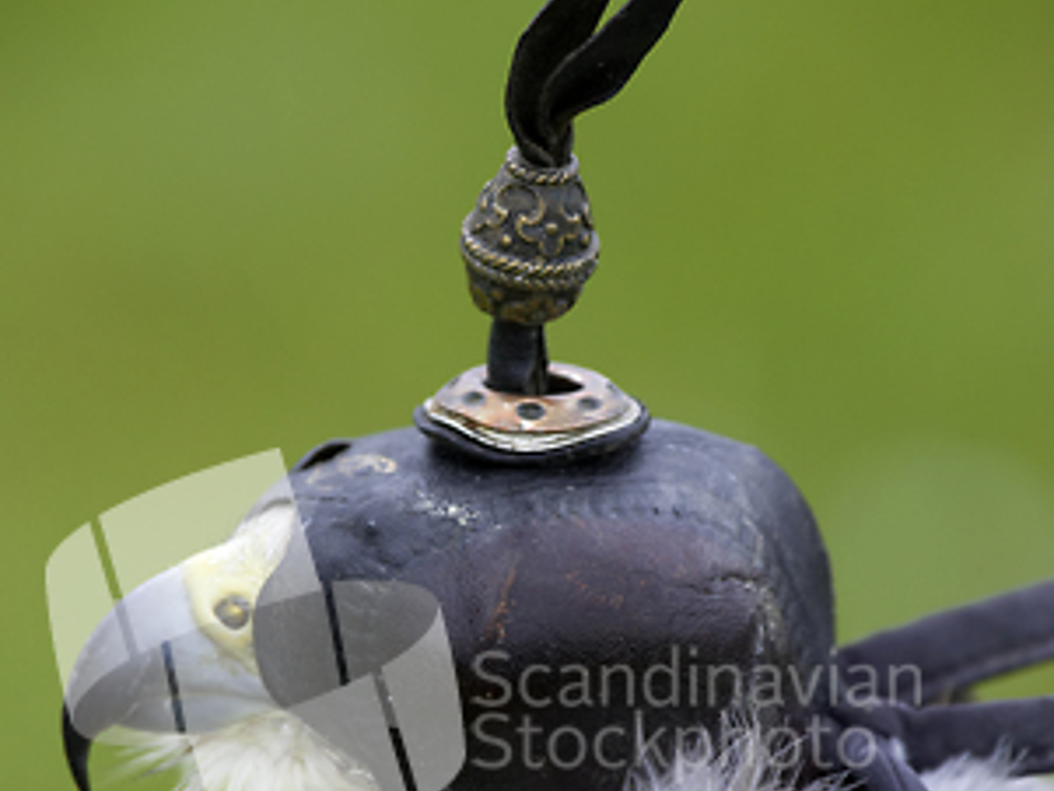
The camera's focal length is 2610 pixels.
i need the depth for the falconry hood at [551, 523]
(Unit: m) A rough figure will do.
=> 0.22 m.
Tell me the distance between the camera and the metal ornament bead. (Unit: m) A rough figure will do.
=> 0.22 m.
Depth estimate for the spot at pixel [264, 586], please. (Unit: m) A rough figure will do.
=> 0.22 m.
